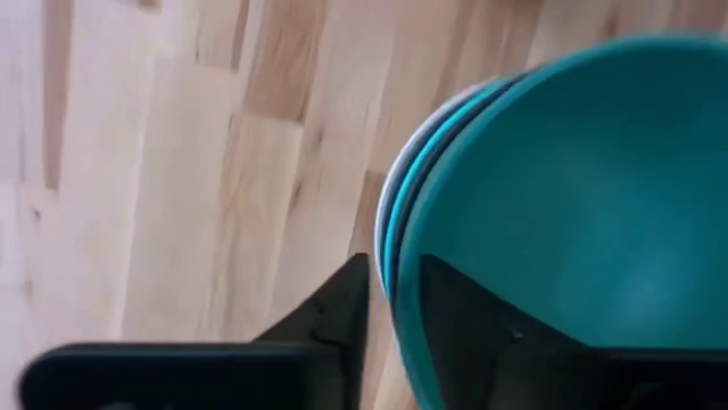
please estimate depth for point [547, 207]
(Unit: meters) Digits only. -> 0.133
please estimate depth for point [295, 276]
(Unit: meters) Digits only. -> 0.249
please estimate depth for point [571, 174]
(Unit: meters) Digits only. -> 0.131
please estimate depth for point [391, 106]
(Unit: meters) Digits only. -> 0.237
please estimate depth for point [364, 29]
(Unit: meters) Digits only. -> 0.226
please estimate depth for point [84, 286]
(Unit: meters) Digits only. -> 0.232
